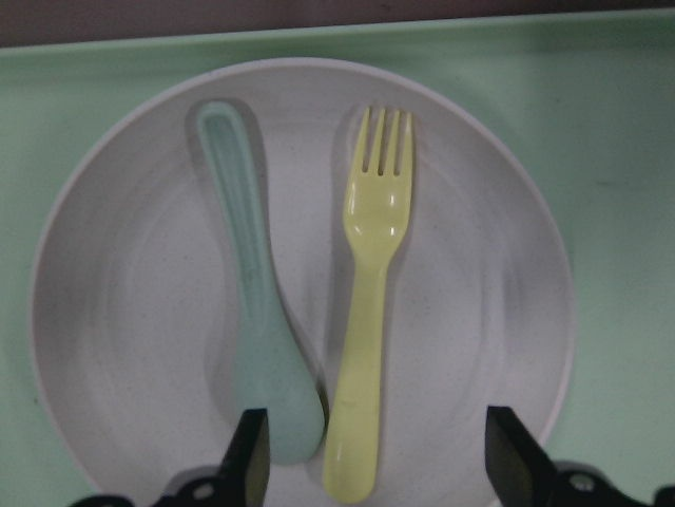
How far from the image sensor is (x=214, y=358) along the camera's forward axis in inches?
8.03

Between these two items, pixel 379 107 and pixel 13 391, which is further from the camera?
pixel 13 391

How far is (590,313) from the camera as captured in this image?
20.6 centimetres

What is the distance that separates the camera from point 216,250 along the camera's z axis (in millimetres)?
197

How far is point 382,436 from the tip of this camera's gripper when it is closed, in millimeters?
56

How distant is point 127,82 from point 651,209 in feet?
0.71

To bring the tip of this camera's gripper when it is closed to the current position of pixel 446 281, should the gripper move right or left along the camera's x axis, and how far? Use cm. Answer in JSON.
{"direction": "right", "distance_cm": 3.2}

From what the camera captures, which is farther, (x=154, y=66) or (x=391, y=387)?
(x=391, y=387)

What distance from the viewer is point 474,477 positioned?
0.692ft

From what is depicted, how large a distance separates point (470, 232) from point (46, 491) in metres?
0.21

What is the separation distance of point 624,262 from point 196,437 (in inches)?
7.69

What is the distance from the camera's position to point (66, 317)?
0.19m

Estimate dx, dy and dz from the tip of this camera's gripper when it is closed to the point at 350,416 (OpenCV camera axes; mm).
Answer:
(-7, 8, 40)

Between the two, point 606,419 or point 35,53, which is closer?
point 35,53

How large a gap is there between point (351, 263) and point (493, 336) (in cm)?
6.6

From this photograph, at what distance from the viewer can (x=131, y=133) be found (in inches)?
6.79

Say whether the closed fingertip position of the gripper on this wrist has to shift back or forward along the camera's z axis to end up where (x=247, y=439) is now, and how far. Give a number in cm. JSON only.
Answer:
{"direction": "back", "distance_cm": 2.9}

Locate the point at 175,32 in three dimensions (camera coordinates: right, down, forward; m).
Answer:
(-0.063, -0.086, 0.188)

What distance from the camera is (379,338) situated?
196 millimetres

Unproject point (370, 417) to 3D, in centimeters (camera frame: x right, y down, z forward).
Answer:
(1.3, 6.7, 20.1)

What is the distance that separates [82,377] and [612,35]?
24.7 cm

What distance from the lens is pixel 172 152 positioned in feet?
0.60

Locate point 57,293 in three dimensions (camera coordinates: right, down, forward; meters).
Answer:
(-0.106, 0.014, 0.184)

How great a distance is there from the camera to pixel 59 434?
18.4 cm

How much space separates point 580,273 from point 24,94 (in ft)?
0.76
